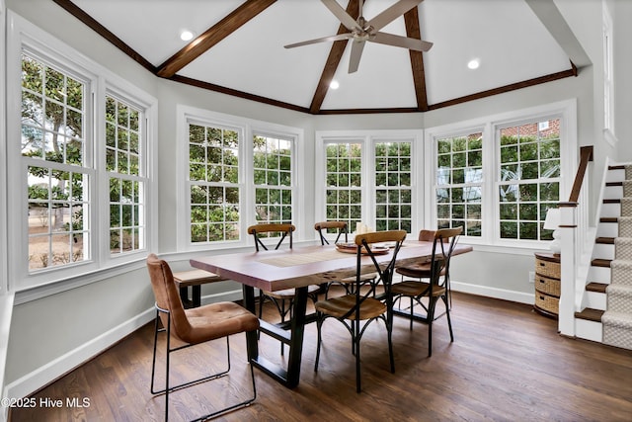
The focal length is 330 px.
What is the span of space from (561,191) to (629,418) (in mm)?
2796

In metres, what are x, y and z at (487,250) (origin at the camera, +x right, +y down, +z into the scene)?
(2.32, 0.53, 4.53)

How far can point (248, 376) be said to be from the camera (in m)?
2.40

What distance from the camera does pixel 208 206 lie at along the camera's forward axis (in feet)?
14.0

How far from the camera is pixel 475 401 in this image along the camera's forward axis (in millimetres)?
2047

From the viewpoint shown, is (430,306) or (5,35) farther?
(430,306)

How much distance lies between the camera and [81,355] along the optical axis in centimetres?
257

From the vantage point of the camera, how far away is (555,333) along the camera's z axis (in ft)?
10.4

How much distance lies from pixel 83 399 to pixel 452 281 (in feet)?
14.5

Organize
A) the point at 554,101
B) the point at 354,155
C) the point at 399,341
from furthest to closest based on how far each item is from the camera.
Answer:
the point at 354,155 > the point at 554,101 > the point at 399,341

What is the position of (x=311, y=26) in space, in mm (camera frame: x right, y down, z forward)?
(-53, -2202, 3990)

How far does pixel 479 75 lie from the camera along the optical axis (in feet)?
14.4

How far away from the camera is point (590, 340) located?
296 cm

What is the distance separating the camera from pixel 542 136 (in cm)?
416

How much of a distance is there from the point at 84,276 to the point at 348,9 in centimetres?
370

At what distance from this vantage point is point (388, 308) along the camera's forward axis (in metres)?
2.52

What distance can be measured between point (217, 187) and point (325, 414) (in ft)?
10.3

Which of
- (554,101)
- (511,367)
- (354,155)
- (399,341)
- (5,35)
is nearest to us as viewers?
(5,35)

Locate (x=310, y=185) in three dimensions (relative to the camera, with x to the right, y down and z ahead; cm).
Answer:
(-8, -40, 517)

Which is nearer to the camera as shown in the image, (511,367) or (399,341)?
(511,367)

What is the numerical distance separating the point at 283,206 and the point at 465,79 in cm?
306

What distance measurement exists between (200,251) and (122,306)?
113 cm
